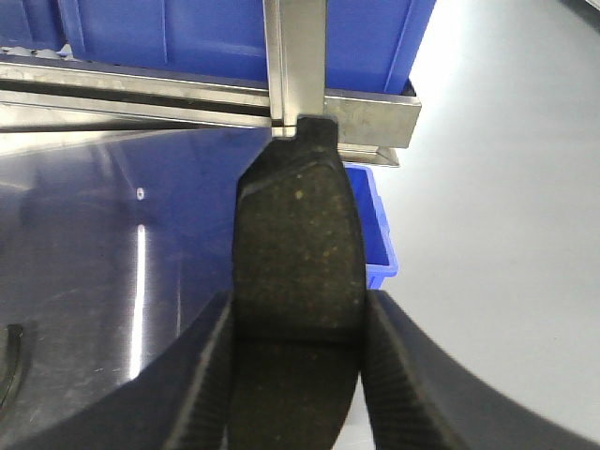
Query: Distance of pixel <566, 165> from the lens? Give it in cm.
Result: 196.7
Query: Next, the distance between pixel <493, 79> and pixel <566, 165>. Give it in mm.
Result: 780
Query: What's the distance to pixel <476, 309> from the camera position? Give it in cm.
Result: 144.1
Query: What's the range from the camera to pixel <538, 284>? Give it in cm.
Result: 150.9
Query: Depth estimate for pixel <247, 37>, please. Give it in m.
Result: 0.584
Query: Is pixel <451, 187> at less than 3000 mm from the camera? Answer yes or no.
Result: Yes.
